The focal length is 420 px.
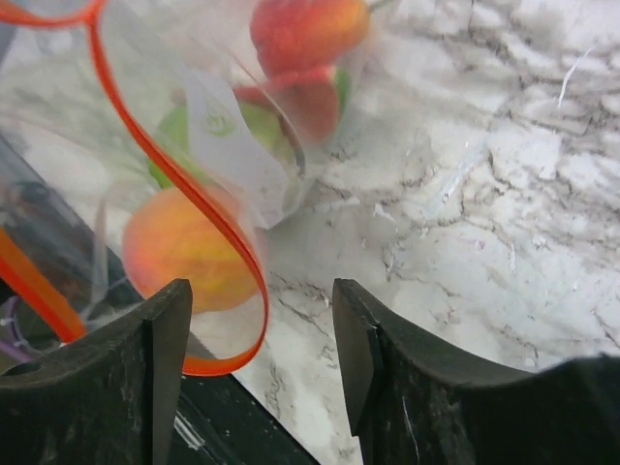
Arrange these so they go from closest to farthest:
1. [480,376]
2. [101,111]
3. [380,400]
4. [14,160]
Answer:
[480,376], [380,400], [101,111], [14,160]

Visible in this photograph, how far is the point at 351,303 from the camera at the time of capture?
117 millimetres

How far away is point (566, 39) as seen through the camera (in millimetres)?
266

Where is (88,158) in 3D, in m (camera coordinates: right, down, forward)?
(-0.227, -0.076, 0.414)

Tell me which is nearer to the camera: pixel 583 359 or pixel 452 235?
pixel 583 359

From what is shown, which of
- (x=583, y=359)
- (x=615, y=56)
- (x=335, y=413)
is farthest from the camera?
(x=335, y=413)

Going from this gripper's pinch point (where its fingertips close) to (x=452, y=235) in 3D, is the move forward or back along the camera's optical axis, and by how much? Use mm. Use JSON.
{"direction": "forward", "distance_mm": 134}

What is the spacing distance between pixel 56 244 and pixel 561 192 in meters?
0.424

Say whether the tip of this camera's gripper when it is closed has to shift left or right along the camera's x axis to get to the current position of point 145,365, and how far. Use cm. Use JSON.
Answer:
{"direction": "left", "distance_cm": 2.1}

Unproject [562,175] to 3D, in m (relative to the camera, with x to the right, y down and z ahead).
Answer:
(0.151, -0.034, 0.262)

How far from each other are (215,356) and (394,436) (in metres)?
0.288

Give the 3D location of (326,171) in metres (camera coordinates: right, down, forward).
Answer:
(0.012, -0.045, 0.318)

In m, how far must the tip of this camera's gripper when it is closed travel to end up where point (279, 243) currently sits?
0.181

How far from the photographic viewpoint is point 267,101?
304mm

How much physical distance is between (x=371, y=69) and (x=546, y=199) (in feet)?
0.483

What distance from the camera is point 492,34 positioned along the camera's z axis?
28.1cm

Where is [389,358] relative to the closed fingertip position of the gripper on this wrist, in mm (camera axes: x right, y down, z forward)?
(32, 5, -66)

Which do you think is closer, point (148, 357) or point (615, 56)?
point (148, 357)

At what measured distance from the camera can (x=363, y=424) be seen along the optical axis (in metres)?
0.104

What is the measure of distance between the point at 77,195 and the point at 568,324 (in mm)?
433

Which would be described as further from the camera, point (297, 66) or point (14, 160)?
point (14, 160)

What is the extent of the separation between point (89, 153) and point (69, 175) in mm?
36

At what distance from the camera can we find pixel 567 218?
260mm

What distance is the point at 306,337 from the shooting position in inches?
12.41

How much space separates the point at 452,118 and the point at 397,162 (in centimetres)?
4.5

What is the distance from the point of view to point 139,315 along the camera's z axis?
104mm

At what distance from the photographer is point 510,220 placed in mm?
271
